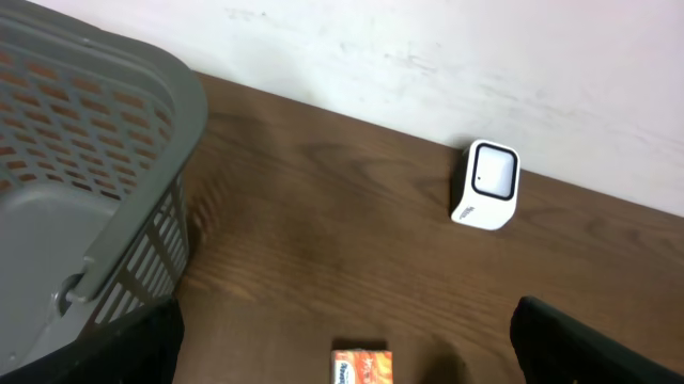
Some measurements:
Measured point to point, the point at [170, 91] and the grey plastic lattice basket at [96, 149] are 18 centimetres apart.
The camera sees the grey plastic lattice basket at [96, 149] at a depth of 36 centimetres.
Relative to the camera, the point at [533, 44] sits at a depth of 46 centimetres.
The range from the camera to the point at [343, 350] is 44 centimetres.
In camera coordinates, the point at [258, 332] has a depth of 43 centimetres.
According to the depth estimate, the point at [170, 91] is 24 centimetres from the camera.
